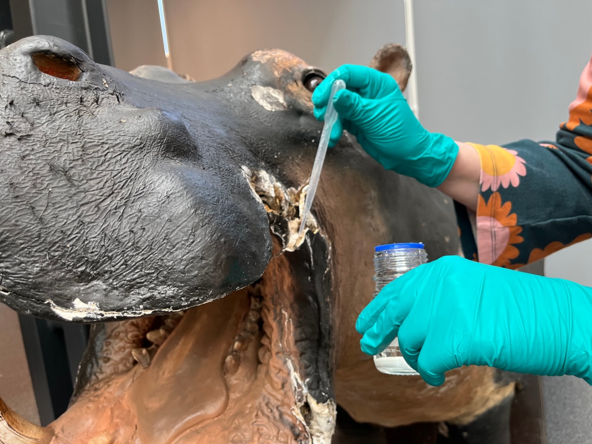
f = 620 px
To fit around the clear plastic jar, the fingers should spread 5 cm.
The physical length of the blue jar lid comes to roughly 4 cm.
Physically, out of the clear plastic jar and the plastic pipette, the larger is the plastic pipette.
In this image, the depth of the clear plastic jar is roughly 54 cm.
